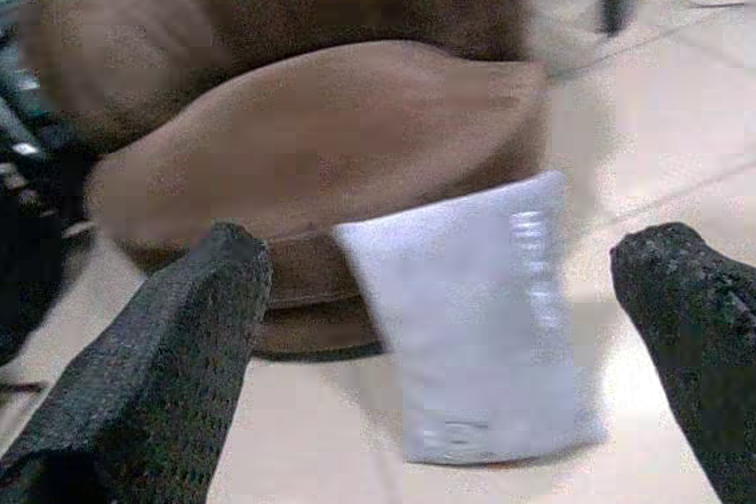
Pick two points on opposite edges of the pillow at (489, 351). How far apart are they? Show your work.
True size ~ 36.3 cm
Endpoints: (448, 200), (519, 460)
Size in pixels = sqrt((519 - 448)**2 + (460 - 200)**2) = 270 px
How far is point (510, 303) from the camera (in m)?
0.66
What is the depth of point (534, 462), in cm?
75.9
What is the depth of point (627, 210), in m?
1.07
